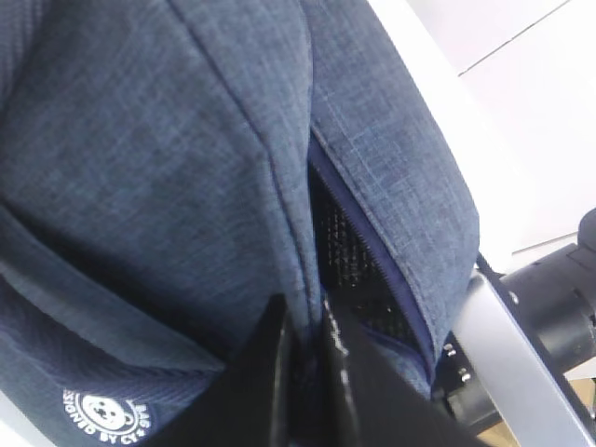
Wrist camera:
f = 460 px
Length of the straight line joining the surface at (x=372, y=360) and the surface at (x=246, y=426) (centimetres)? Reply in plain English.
The distance from the surface at (x=372, y=360) to the surface at (x=246, y=426) is 3.0 centimetres.
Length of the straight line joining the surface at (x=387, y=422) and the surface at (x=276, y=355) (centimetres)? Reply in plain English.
The distance from the surface at (x=387, y=422) to the surface at (x=276, y=355) is 2.6 centimetres.
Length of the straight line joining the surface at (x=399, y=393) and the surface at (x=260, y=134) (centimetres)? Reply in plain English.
The distance from the surface at (x=399, y=393) to the surface at (x=260, y=134) is 5.4 centimetres.
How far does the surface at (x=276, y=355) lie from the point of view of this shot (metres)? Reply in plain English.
The distance from the camera to the surface at (x=276, y=355) is 0.086 metres.
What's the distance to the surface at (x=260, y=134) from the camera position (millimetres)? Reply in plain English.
From where the picture was taken, the surface at (x=260, y=134) is about 92 millimetres away.
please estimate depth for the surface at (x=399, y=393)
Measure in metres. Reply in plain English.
The distance from the camera to the surface at (x=399, y=393) is 0.075 metres.
